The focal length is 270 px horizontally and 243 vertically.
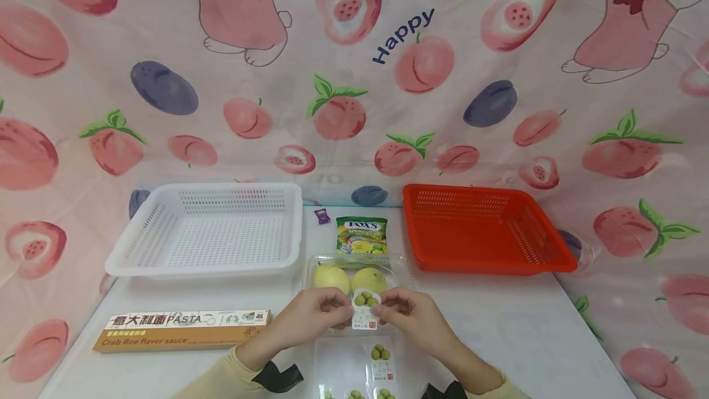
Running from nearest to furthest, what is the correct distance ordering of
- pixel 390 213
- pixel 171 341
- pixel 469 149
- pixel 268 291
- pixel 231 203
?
pixel 171 341, pixel 268 291, pixel 469 149, pixel 231 203, pixel 390 213

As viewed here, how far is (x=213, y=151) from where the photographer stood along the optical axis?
23.47 inches

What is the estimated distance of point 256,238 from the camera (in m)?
0.672

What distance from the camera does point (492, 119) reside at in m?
0.563

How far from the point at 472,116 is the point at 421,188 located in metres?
0.235

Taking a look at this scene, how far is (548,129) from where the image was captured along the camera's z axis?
58.5 cm

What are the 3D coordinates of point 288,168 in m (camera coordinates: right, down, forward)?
(-0.160, -0.083, 0.652)

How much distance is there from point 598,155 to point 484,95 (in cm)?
26.0

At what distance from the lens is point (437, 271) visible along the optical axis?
2.113 feet

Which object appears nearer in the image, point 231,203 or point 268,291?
point 268,291

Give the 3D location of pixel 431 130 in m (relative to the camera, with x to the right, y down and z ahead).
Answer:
(0.168, -0.167, 0.581)

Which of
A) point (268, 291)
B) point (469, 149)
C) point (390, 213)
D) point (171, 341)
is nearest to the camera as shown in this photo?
point (171, 341)

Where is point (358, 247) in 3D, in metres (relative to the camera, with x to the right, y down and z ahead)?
(0.009, 0.128, 0.643)

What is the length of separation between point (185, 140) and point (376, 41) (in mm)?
444

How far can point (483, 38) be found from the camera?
0.426 meters

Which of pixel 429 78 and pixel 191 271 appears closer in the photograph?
pixel 429 78

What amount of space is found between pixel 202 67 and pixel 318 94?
200mm

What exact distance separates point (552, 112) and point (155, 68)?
29.44 inches

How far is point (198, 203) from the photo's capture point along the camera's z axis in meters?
0.692

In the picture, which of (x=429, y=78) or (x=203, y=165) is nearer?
(x=429, y=78)

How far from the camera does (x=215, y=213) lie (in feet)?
2.324

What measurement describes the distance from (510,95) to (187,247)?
2.590 feet

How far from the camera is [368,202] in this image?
764 mm
